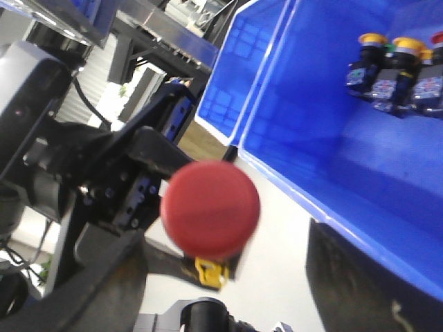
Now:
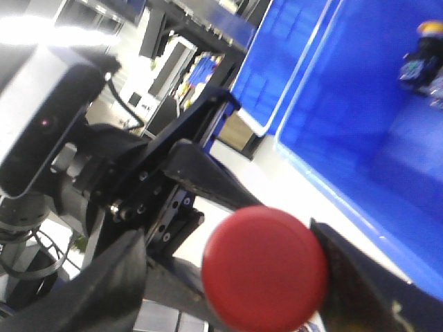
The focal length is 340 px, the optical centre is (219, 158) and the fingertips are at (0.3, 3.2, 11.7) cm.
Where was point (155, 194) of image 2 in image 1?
[122, 179]
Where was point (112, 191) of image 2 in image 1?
[82, 174]
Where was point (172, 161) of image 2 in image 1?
[135, 145]
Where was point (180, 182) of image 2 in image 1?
[143, 164]
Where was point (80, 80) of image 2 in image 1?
[49, 74]
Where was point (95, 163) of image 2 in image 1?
[65, 150]
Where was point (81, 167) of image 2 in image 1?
[51, 156]
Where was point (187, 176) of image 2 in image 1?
[149, 156]
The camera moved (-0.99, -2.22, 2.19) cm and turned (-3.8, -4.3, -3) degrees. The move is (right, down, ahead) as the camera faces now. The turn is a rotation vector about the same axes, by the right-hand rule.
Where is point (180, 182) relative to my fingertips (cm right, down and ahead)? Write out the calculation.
Match in image 1: (143, 164)
Lens distortion: small
With the camera's turn undone = (143, 164) rotated by (3.8, 4.3, 3) degrees = (170, 138)
Disparity in y = 138 - 182 = -44 px
Pixels from centre = 138 - 158 = -20 px
Depth = (focal length × move down - pixels from centre × move ahead) / disparity = (340 × (-2.22) - (-20) × 2.19) / (-44) = (-754.8 - (-43.8)) / (-44) = -711 / (-44) = 16.2 cm
Right of the camera = (x - centre x) × depth / focal length = (180 - 219) × 16.2 / 340 = -1.9 cm
Down from the camera = (y - centre y) × depth / focal length = (182 - 158) × 16.2 / 340 = 1.1 cm
Offset = (right, down, depth) - fingertips = (-1.9, 1.1, 16.2) - (0.3, 3.2, 11.7) = (-2.2, -2.1, 4.5) cm
Would the fingertips close on that exact spot? no
